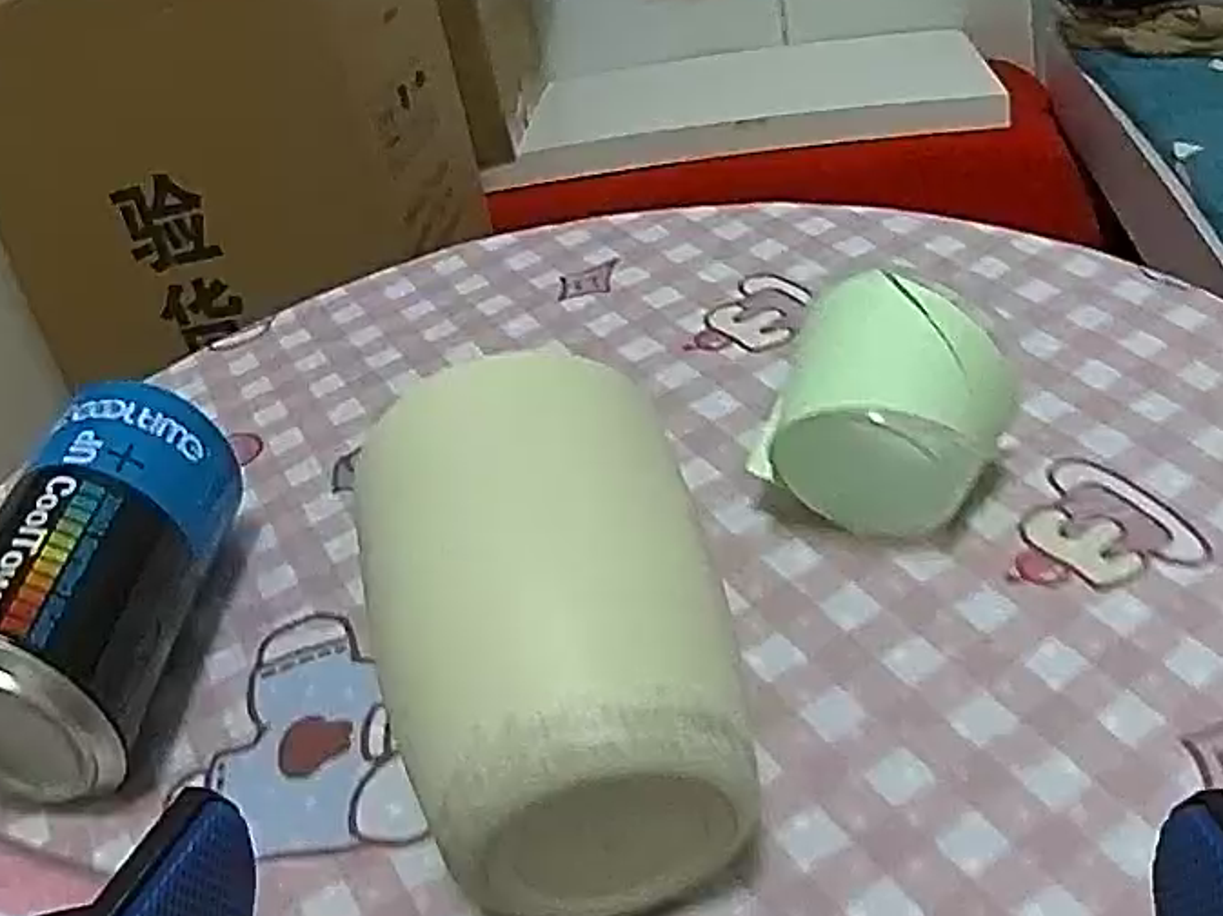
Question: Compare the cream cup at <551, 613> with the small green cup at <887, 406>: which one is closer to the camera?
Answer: The cream cup

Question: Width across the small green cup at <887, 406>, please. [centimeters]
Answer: Approximately 5.7cm

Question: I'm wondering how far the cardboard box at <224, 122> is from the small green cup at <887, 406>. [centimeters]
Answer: Approximately 87.9cm

